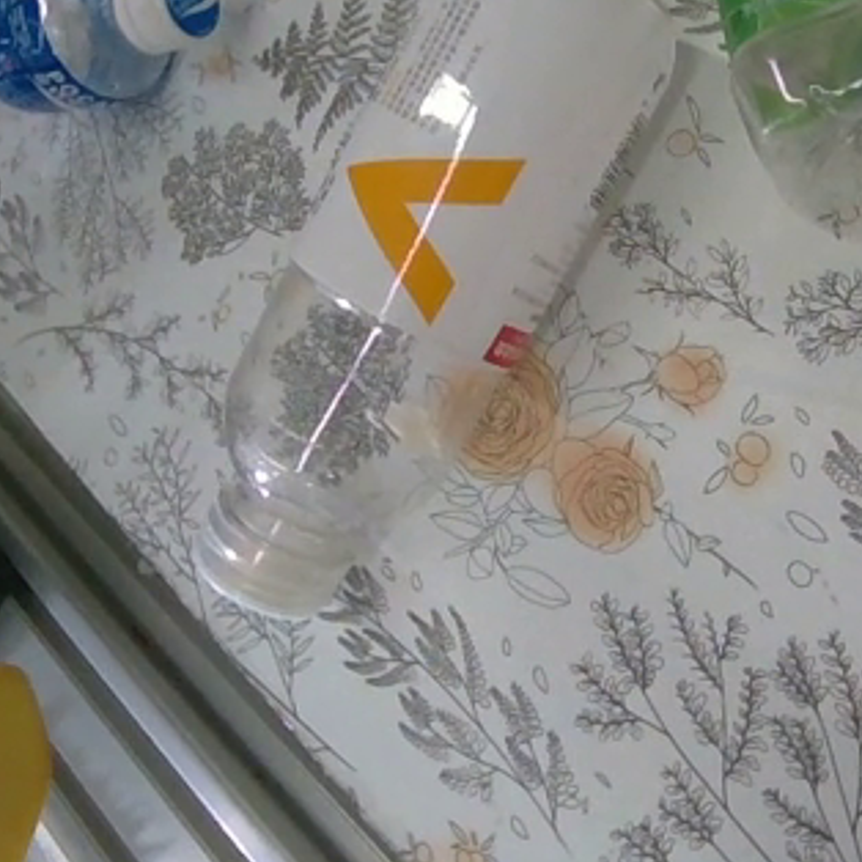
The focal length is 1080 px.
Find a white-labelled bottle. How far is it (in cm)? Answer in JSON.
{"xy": [479, 168], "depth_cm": 25.1}
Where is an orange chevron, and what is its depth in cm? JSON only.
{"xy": [393, 182], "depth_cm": 25.4}
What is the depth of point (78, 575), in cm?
37.1
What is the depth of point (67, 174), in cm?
42.4
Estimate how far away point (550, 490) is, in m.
0.292
